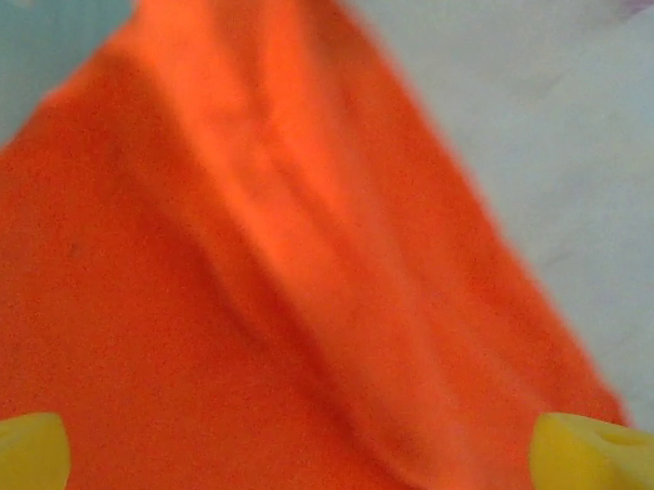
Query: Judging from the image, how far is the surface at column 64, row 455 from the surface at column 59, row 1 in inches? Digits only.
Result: 8.4
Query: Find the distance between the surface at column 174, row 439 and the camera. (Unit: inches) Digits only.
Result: 8.6
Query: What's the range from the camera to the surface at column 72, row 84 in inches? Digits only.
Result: 8.3
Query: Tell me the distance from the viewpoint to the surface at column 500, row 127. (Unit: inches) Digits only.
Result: 14.4
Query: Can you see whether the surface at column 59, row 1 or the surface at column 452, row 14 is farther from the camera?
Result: surface at column 452, row 14
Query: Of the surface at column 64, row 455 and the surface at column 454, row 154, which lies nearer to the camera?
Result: surface at column 64, row 455
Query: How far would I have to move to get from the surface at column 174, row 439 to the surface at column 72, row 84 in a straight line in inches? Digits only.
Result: 6.5
